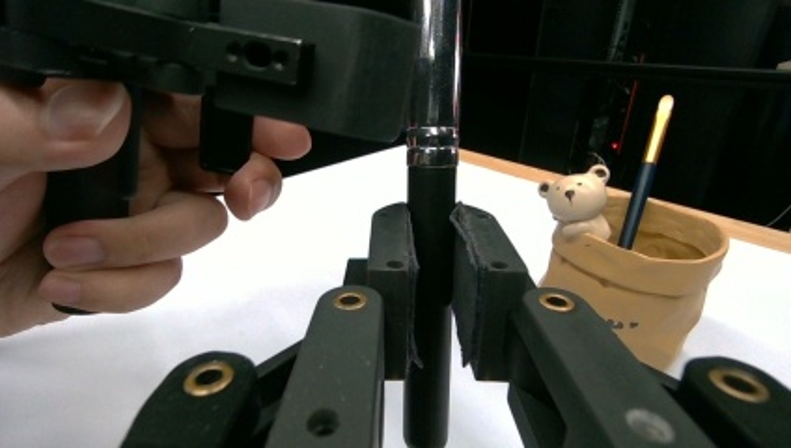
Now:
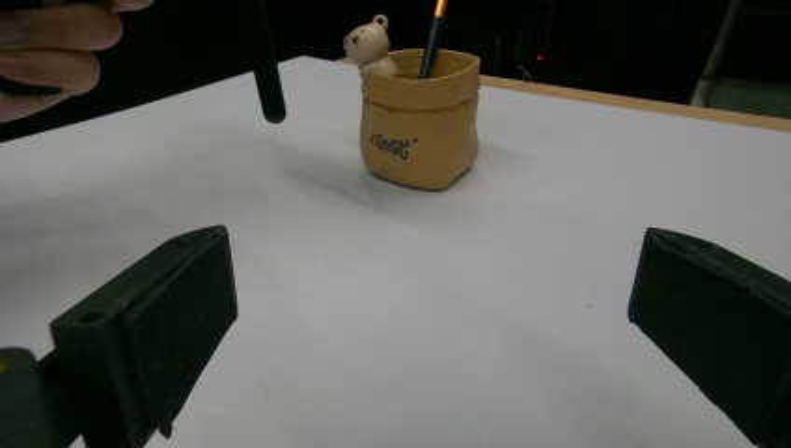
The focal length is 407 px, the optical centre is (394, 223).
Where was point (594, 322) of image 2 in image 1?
out of view
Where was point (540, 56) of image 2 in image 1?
[615, 144]
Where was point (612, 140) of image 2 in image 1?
out of view
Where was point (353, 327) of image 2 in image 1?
out of view
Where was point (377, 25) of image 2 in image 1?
[596, 177]
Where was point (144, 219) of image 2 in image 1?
hidden
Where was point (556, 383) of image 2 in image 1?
out of view
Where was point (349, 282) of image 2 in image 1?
out of view
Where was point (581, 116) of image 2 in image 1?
[785, 274]
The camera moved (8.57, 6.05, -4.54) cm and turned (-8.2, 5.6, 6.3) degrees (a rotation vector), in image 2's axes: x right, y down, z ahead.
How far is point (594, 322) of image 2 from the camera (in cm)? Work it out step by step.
Match in image 1: out of view, so can't triangulate
Depth by eye: about 17.8 cm
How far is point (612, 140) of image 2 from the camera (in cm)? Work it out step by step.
Match in image 1: out of view, so can't triangulate
Depth by eye: about 32.2 cm
